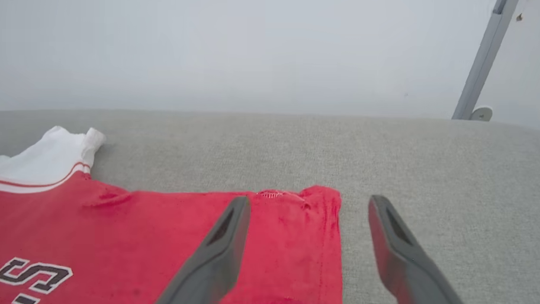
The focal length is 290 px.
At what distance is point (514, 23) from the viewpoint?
0.478 m

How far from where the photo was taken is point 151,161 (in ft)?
1.161

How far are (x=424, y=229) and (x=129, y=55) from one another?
1.880 ft

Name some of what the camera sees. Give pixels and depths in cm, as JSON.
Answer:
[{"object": "grey metal post", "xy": [487, 41], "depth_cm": 48.6}, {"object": "pale wall", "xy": [220, 18], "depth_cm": 50.7}]

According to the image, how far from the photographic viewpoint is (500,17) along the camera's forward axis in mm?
468

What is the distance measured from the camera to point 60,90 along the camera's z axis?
2.141 feet

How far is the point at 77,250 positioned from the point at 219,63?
39.1 centimetres

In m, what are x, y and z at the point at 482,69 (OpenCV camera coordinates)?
(0.405, -0.157, 0.517)

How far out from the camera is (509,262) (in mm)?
225

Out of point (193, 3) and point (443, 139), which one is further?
point (193, 3)

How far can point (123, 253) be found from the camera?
26.5cm

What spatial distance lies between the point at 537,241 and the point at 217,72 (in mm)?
532

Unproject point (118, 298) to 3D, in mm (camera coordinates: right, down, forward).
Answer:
(-117, 114, 239)

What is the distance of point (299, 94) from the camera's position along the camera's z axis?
0.580 metres

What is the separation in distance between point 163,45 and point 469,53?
544 mm

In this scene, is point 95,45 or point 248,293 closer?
point 248,293

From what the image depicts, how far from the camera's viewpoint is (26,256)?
276 mm

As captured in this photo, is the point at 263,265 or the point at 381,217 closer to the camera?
the point at 381,217
